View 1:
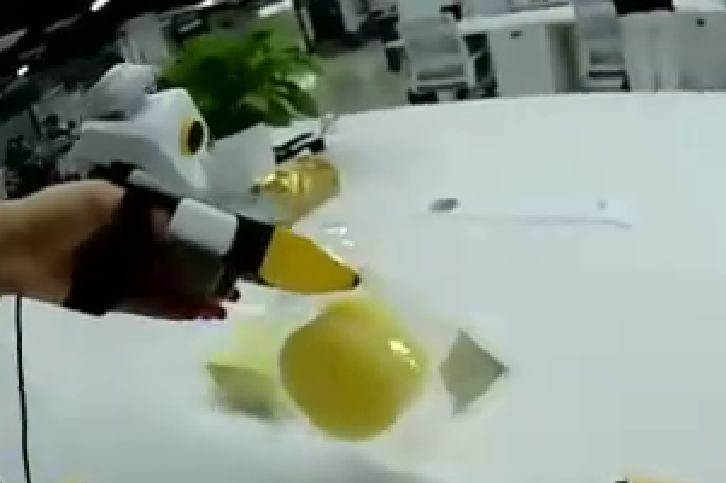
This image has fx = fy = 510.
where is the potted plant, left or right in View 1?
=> Left
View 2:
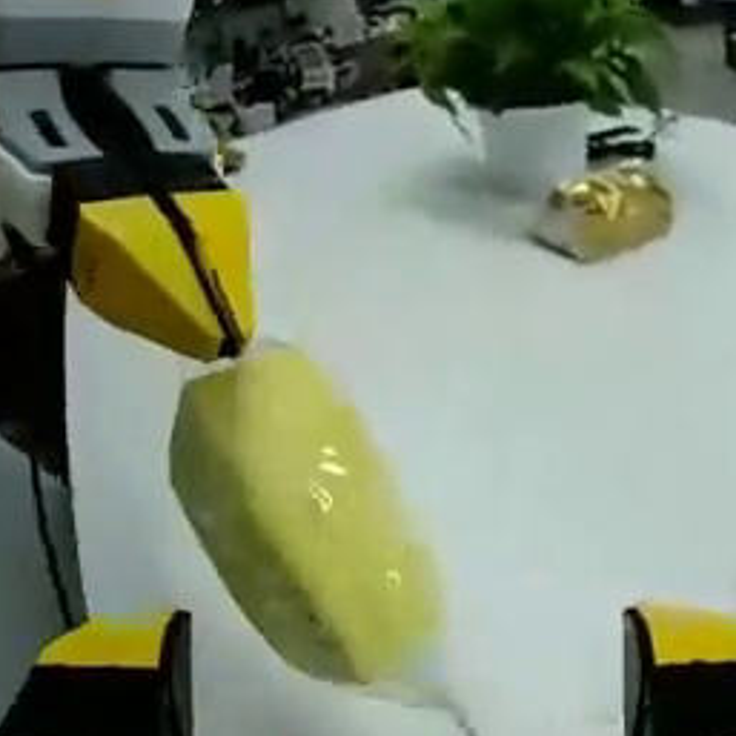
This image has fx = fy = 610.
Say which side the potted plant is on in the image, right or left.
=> Right
